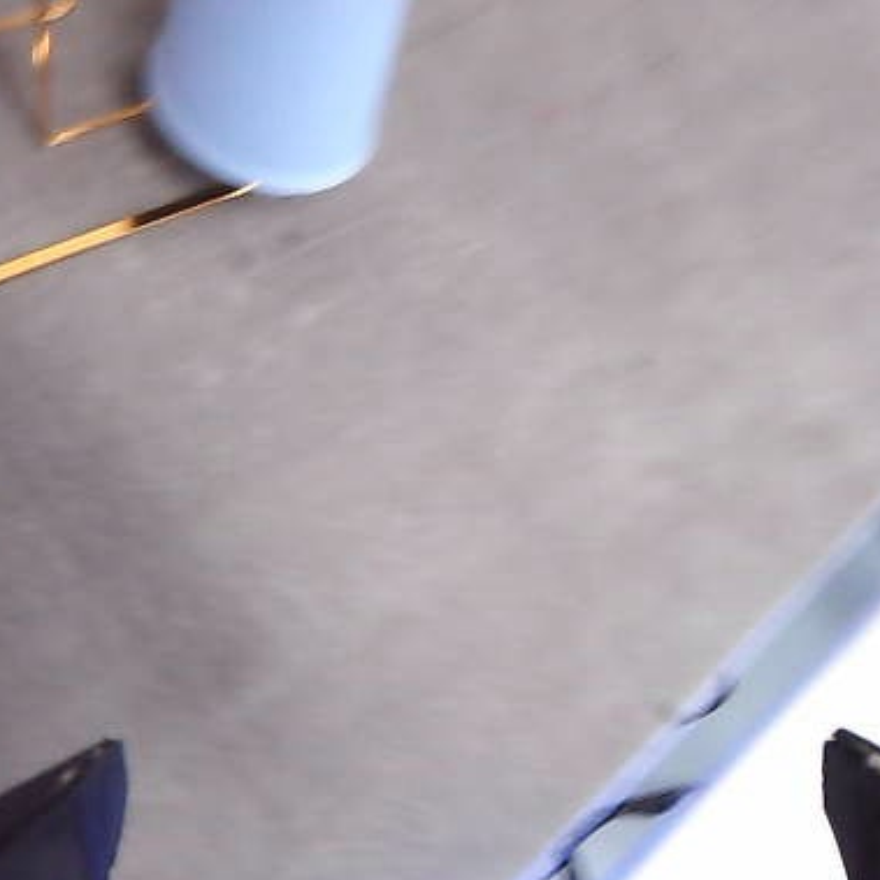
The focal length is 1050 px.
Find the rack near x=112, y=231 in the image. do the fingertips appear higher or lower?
The fingertips are lower in the image.

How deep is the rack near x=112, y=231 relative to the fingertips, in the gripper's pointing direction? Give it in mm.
Roughly 300 mm ahead of the tips.

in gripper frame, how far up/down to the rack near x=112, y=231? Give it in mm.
You'd move 47 mm up.

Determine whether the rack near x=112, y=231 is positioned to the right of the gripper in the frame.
no

